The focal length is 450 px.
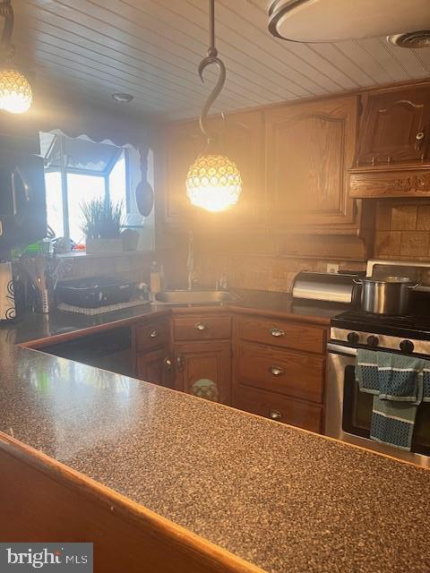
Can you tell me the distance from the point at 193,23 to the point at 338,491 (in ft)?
5.23

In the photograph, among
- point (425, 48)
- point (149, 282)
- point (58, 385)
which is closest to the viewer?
point (58, 385)

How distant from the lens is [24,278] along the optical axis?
2445 millimetres

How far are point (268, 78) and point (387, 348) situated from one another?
1.46 metres

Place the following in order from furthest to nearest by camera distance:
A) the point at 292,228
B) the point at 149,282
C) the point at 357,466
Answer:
the point at 149,282 > the point at 292,228 > the point at 357,466

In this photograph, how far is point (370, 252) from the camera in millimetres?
2758

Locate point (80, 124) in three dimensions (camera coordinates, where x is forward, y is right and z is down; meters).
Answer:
(2.65, -0.80, -0.97)

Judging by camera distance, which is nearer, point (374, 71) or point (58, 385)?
point (58, 385)

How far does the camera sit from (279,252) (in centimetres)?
307

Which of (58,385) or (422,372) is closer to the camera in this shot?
(58,385)

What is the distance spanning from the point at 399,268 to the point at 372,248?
27 cm

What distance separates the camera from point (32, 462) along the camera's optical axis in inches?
35.9

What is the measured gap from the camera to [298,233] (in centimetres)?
279

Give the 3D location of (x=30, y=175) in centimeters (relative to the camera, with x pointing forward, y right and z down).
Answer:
(221, -91, -55)

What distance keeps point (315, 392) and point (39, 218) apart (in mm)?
1716

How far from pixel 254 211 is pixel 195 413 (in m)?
2.02

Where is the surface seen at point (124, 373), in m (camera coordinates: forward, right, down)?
(2.36, -0.48, 0.46)

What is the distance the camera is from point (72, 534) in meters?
0.94

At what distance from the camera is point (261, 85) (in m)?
2.36

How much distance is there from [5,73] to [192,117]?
1888 millimetres

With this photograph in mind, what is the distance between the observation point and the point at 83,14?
5.14 ft

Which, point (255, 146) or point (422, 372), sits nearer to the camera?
point (422, 372)

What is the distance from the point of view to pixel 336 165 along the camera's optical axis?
102 inches
